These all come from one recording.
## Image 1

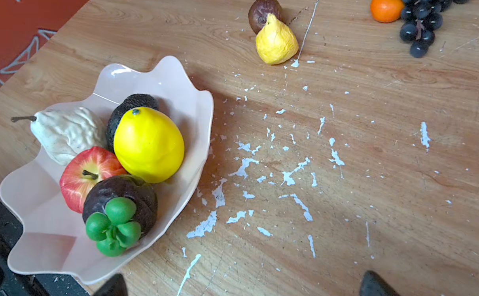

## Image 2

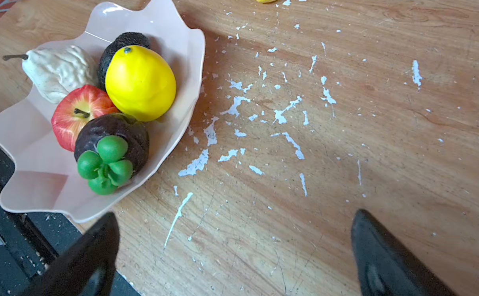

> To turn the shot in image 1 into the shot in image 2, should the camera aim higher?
No.
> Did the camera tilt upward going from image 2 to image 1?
Yes.
